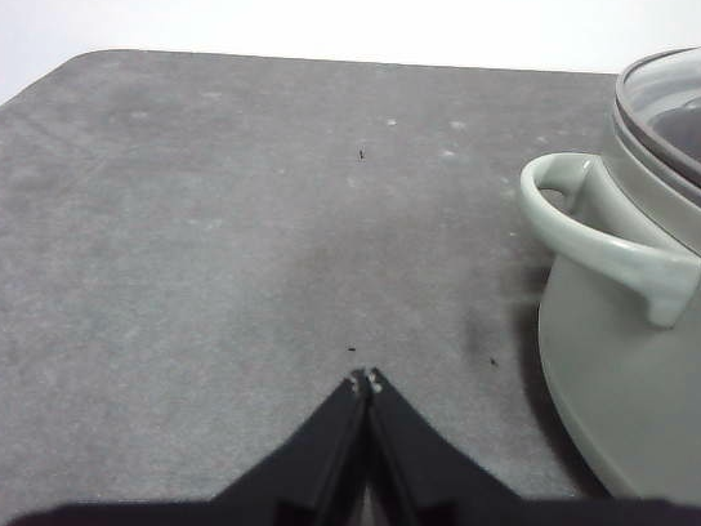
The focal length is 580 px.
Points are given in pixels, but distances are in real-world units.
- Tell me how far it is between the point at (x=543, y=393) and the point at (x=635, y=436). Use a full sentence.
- distance from the point at (x=543, y=393) to the point at (x=635, y=436) is roughly 9.3 centimeters
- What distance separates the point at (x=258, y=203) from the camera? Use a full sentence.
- From the lens, the point at (x=258, y=203) is about 43.1 centimeters away.
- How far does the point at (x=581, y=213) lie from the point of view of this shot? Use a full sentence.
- The point at (x=581, y=213) lies at roughly 21.8 centimeters from the camera.
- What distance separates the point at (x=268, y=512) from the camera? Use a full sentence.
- The point at (x=268, y=512) lies at roughly 5.6 centimeters from the camera.
